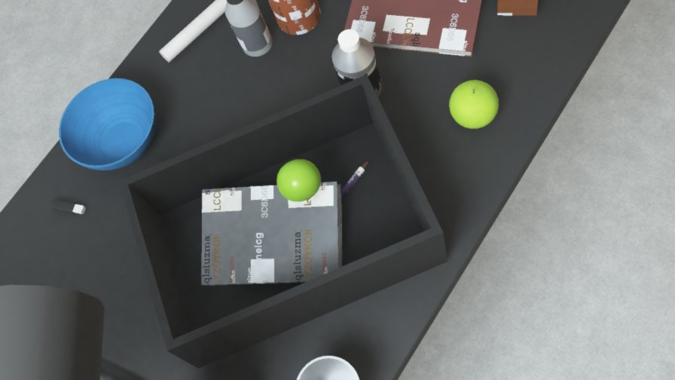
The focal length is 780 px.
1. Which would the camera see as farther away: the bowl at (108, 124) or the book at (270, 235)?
The bowl
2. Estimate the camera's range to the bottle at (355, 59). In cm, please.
111.9 cm
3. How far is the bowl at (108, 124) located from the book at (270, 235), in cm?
37.3 cm
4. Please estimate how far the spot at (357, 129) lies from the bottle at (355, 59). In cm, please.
12.1 cm
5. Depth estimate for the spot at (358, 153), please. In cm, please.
118.2 cm
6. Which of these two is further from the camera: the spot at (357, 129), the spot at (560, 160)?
The spot at (560, 160)
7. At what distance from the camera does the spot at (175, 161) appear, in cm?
109.4 cm
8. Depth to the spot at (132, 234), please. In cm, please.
119.6 cm
